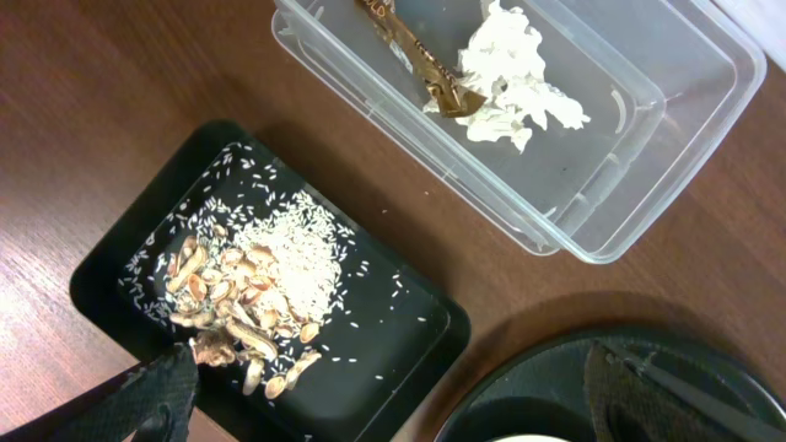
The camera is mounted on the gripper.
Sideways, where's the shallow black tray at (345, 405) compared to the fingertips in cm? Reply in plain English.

Should be 4.2 cm to the left.

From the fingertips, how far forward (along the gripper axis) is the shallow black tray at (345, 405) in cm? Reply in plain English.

I'd say 16.8 cm.

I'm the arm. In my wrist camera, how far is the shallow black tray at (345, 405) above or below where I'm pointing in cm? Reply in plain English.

22.1 cm down in the tool frame.

